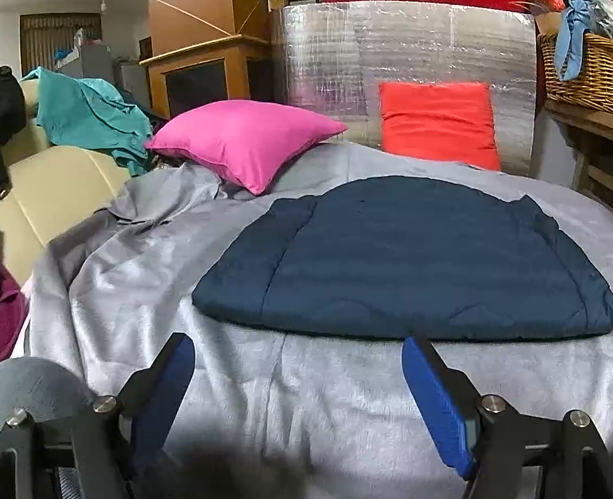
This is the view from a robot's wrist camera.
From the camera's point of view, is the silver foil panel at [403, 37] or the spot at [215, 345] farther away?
The silver foil panel at [403, 37]
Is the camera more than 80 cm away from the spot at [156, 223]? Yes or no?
No
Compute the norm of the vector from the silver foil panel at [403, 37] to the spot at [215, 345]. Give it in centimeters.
~116.8 cm
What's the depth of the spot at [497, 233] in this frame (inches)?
~14.5 in
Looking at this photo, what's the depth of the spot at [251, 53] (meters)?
~1.029 m
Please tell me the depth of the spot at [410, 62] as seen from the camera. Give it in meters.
~1.019 m
